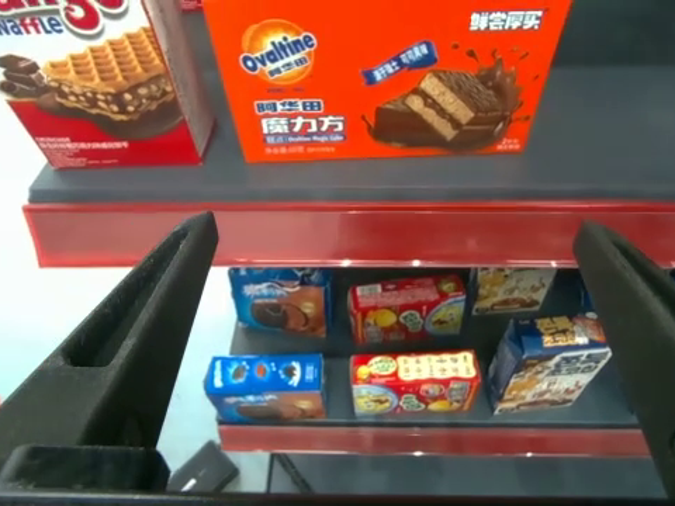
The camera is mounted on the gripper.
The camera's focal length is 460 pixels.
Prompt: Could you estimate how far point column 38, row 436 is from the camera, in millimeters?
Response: 68

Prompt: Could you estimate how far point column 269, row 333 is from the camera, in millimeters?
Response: 650

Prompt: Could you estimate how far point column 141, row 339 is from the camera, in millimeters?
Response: 87

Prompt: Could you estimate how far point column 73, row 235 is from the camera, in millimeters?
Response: 273

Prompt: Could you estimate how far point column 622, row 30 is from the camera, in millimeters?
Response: 365

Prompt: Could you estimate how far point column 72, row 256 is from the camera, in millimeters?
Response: 279

